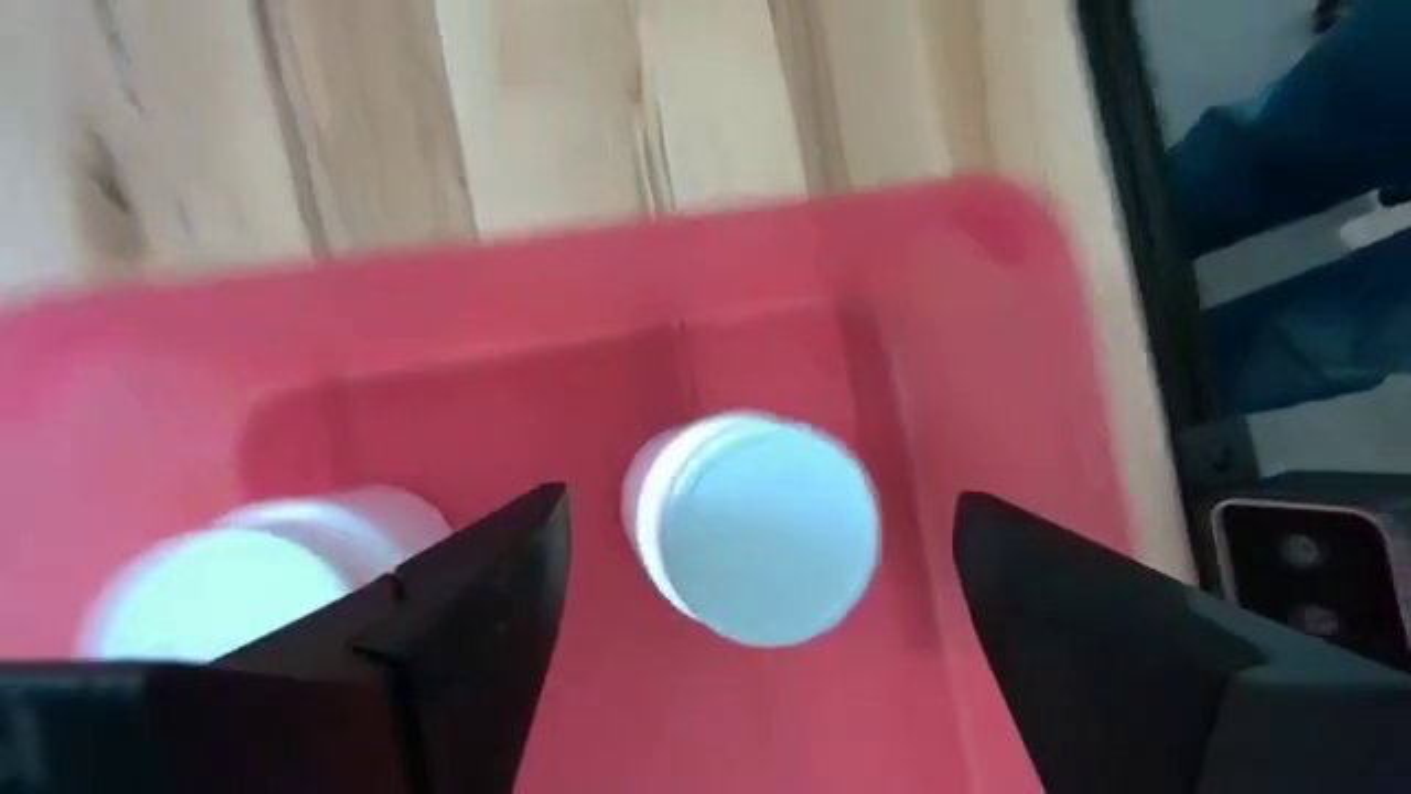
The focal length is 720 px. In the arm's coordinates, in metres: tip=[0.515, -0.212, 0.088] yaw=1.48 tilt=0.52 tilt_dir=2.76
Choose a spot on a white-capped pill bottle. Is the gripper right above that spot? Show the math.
White-capped pill bottle: at (755, 526)
Where the gripper would land: (770, 527)
Error right in the image: about -0.003 m
Error up in the image: about 0.001 m
Image right, in the arm's axes = (cos(yaw), sin(yaw)) = (cos(1.48), sin(1.48)) = (0.091, 0.996)
Image up, in the arm's axes = (-sin(yaw), cos(yaw)) = (-0.996, 0.091)
Move = error right * image right + error up * image up = -0.003 * (0.091, 0.996) + 0.001 * (-0.996, 0.091) = (-0.001, -0.003) m
Goal = tip + move = (0.515, -0.212) + (-0.001, -0.003) = (0.514, -0.215) m
Length of the move = sqrt((-0.001)^2 + (-0.003)^2) = 0.003 m
Lined up (within 0.02 m)? 0.003 < 0.02, so yes
